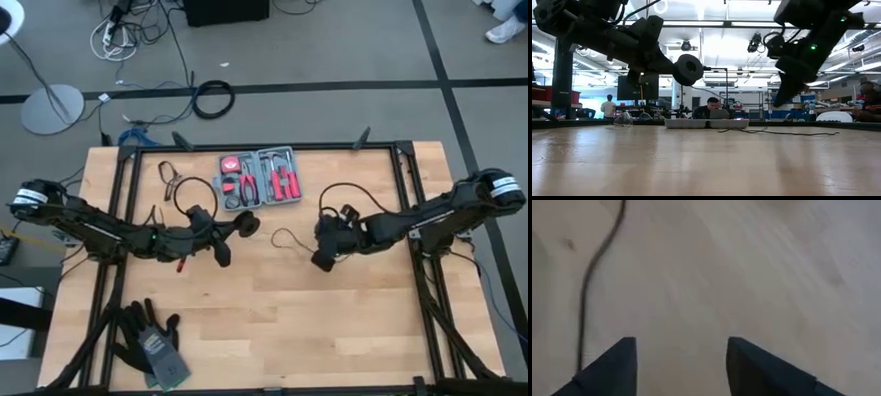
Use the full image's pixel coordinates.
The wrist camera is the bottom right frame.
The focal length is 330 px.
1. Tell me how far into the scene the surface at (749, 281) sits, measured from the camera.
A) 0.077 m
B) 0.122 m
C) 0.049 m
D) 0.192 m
D
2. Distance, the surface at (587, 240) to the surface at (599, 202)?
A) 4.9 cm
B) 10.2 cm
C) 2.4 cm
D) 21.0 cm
C
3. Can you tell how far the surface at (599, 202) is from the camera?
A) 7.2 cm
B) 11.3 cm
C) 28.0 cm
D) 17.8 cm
D
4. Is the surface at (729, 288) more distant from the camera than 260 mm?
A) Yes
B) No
B
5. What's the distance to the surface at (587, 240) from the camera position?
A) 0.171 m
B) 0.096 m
A
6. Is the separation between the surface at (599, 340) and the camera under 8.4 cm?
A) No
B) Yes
A
